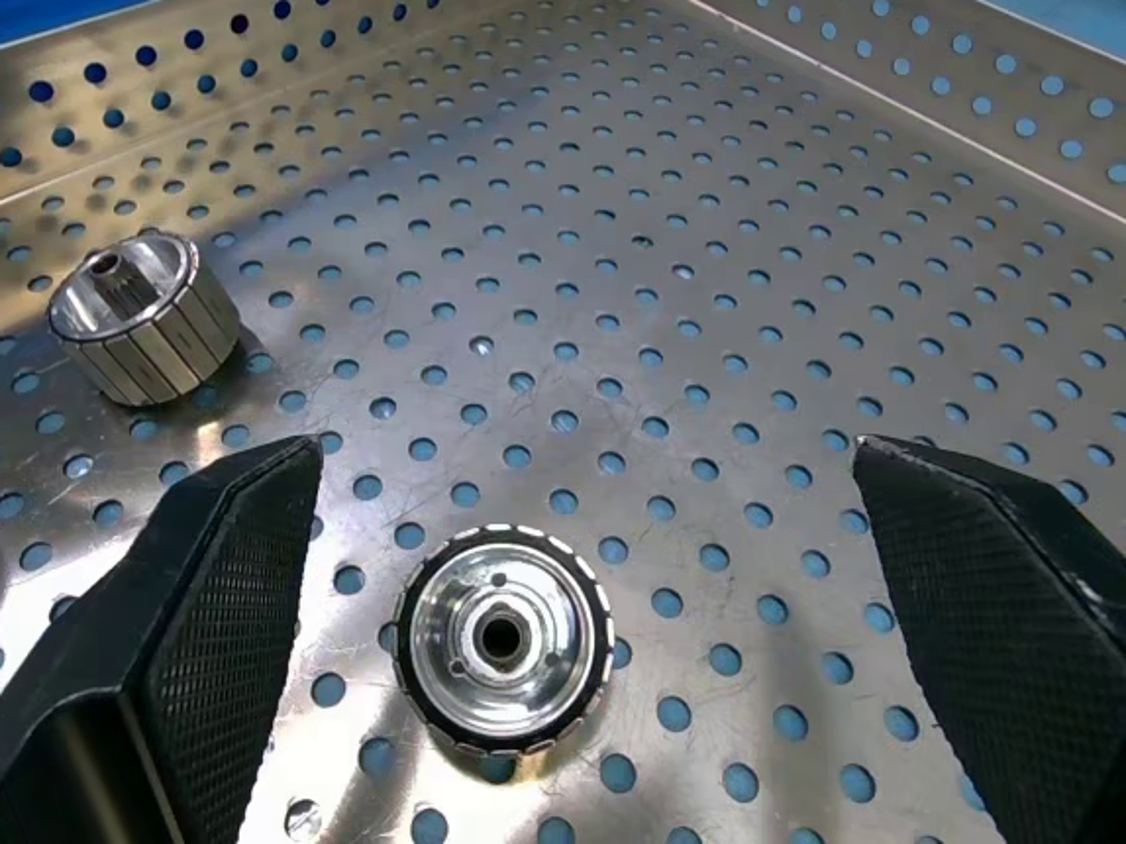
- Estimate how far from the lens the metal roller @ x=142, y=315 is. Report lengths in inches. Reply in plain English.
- Close to 6 inches.
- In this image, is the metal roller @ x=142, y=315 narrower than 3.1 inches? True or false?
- True.
